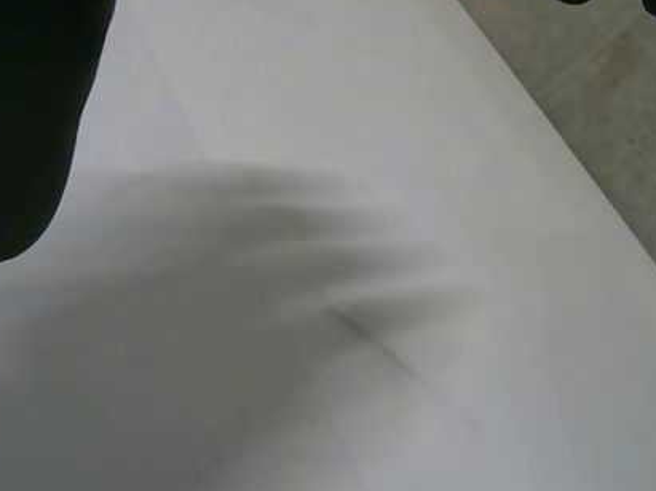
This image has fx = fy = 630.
Prompt: Can you tell how far the white table located at <353, 439> is from the camera, in centimetres?
Response: About 19.7 centimetres.

Prompt: Please give distance of the white table located at <353, 439> from the spot at pixel <356, 268>. Report lengths in centimetres.
Response: About 7.4 centimetres.

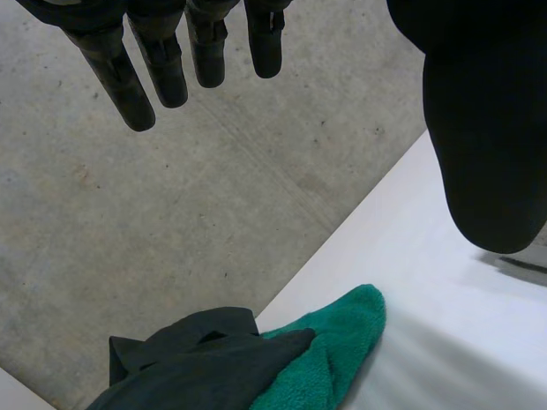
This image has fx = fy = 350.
Prompt: Can you tell how far the green cloth located at <333, 346> is from the camera, in centimetres?
Response: About 31.7 centimetres.

Prompt: Please give distance of the spot at pixel <99, 286> from the green cloth located at <333, 346>. Report lengths in centimetres.
Response: About 46.9 centimetres.

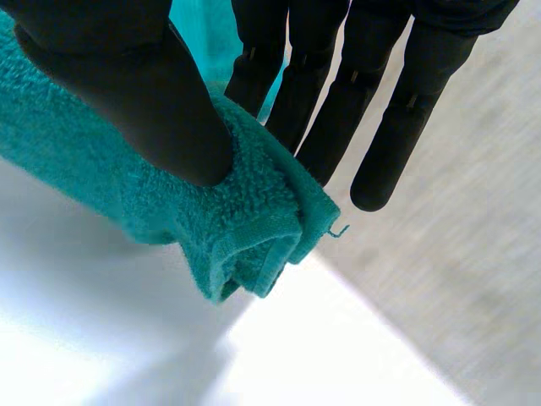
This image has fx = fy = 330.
Prompt: Can you tell how far the spot at pixel <183, 377> is from the camera, in centimetres?
Response: About 26.9 centimetres.

Prompt: Please give distance of the spot at pixel <424, 251> from the spot at pixel <390, 299>. Report lengths in centimetres.
Response: About 10.8 centimetres.

